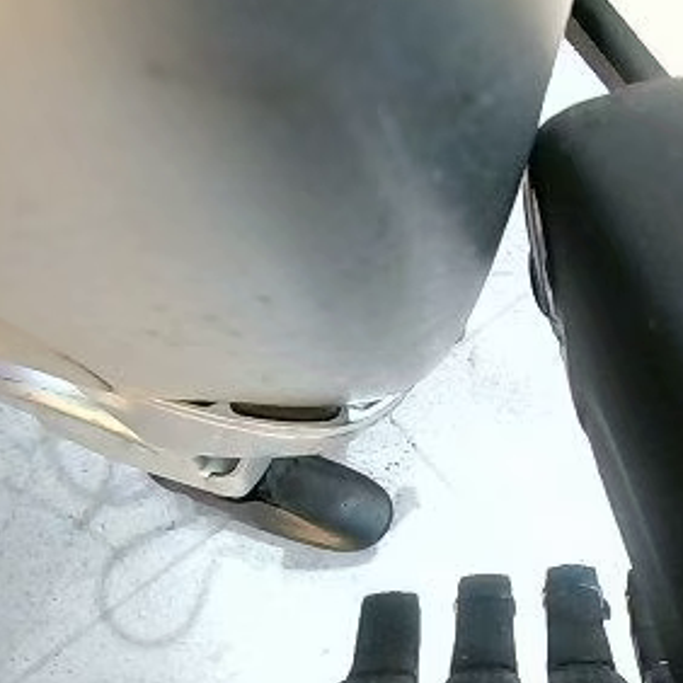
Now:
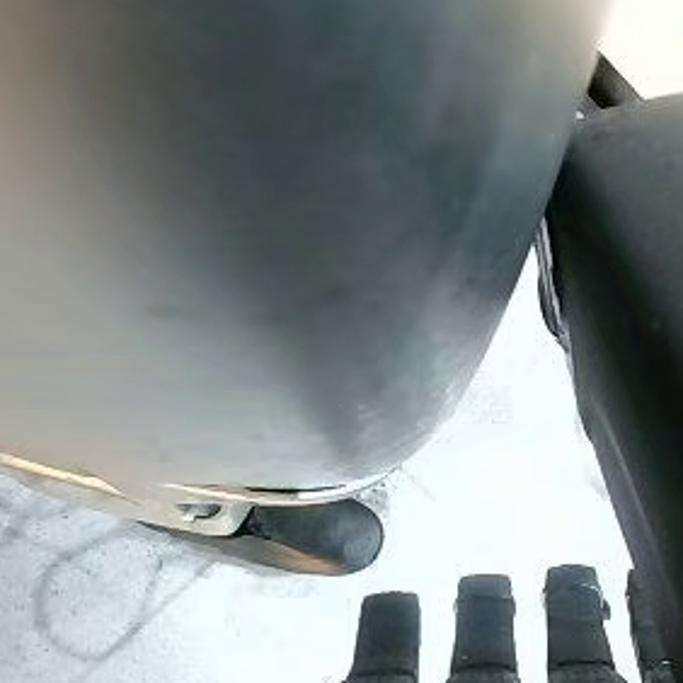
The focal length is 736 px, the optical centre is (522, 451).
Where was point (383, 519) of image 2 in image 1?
[394, 498]
